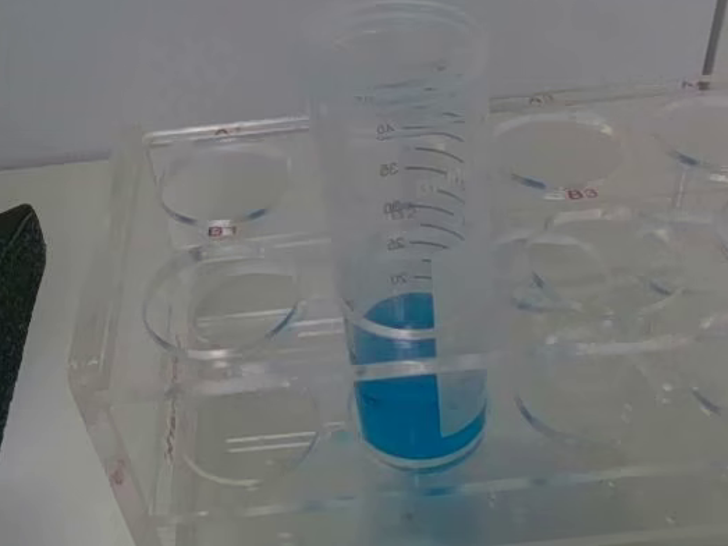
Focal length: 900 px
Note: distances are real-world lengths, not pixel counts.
The spot at pixel (95, 183) to the spot at pixel (41, 521), how far? 14.0 centimetres
The spot at pixel (432, 450) to the spot at pixel (645, 457), how far? 7.4 centimetres
The spot at pixel (624, 75) to the spot at pixel (121, 106), how far? 18.7 centimetres
What distance separates the spot at pixel (121, 106) from the camera? 32.6 centimetres
How far is the spot at pixel (624, 75) from me, looking through this camera? 33.9 centimetres
Is the spot at pixel (432, 450) further back in the scene than the spot at pixel (645, 457)? No
